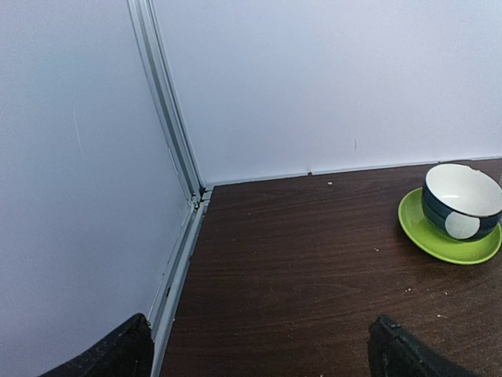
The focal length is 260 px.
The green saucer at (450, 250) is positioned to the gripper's right.
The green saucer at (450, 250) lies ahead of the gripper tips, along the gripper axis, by 0.141 meters.
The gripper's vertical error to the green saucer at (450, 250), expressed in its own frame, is 0.075 meters down.
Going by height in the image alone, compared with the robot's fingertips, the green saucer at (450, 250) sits higher.
